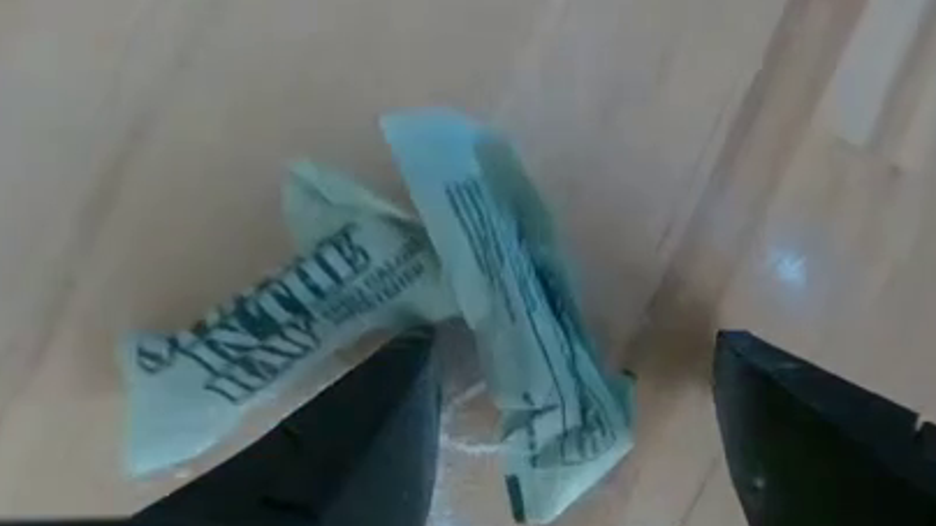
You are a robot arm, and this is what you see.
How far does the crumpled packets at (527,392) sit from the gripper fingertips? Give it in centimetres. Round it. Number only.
1
